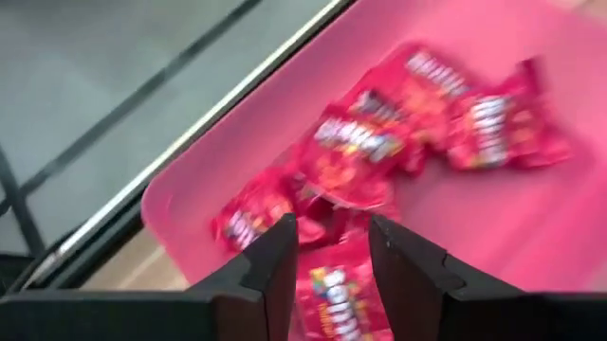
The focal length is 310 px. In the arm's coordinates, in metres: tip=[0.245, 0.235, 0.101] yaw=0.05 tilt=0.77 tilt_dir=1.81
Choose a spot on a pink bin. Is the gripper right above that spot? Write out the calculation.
Pink bin: at (517, 222)
Spot straight below the gripper: (349, 257)
Gap right in the picture ≈ 0.108 m
Gap up in the picture ≈ 0.023 m
Picture right, in the arm's axes = (cos(yaw), sin(yaw)) = (cos(0.05), sin(0.05)) = (0.999, 0.050)
Picture up, in the arm's axes = (-sin(yaw), cos(yaw)) = (-0.050, 0.999)
Move = gap right * picture right + gap up * picture up = 0.108 * (0.999, 0.050) + 0.023 * (-0.050, 0.999) = (0.107, 0.028) m
Goal = tip + move = (0.245, 0.235) + (0.107, 0.028) = (0.352, 0.263) m
Length of the move = sqrt(0.107^2 + 0.028^2) = 0.111 m
Lined up (within 0.02 m)? 0.111 >= 0.02, so no
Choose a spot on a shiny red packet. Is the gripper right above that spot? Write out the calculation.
Shiny red packet: at (338, 301)
Spot straight below the gripper: (349, 257)
Gap right in the picture ≈ -0.008 m
Gap up in the picture ≈ -0.025 m
Picture right, in the arm's axes = (cos(yaw), sin(yaw)) = (cos(0.05), sin(0.05)) = (0.999, 0.050)
Picture up, in the arm's axes = (-sin(yaw), cos(yaw)) = (-0.050, 0.999)
Move = gap right * picture right + gap up * picture up = -0.008 * (0.999, 0.050) + (-0.025) * (-0.050, 0.999) = (-0.007, -0.025) m
Goal = tip + move = (0.245, 0.235) + (-0.007, -0.025) = (0.238, 0.210) m
Length of the move = sqrt((-0.007)^2 + (-0.025)^2) = 0.026 m
Lined up (within 0.02 m)? 0.026 >= 0.02, so no
